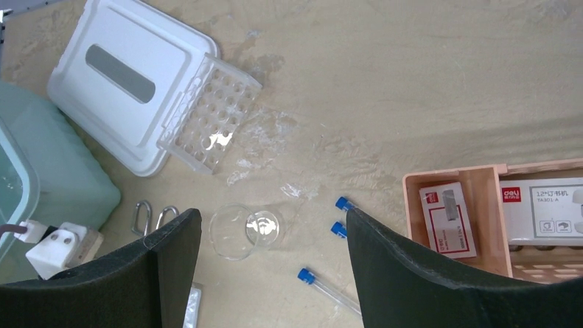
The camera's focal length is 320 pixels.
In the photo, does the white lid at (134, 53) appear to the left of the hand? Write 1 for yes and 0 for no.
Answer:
1
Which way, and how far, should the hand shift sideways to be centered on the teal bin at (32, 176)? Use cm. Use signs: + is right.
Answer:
-25.7
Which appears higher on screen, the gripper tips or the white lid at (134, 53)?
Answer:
the white lid at (134, 53)
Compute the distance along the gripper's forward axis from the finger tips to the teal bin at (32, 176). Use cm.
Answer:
13.3
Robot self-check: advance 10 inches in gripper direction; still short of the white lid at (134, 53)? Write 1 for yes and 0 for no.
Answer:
1
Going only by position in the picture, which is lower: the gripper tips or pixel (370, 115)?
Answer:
the gripper tips
